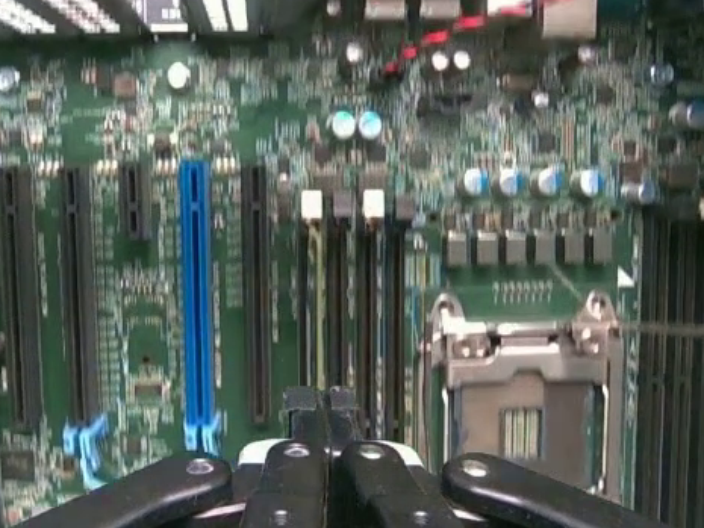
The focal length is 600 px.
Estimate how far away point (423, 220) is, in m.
0.213
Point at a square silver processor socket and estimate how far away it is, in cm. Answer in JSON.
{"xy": [527, 400], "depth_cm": 21.5}
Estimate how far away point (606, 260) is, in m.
0.214
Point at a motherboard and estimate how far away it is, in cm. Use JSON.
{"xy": [194, 229], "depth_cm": 20.3}
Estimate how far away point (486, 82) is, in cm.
21.0
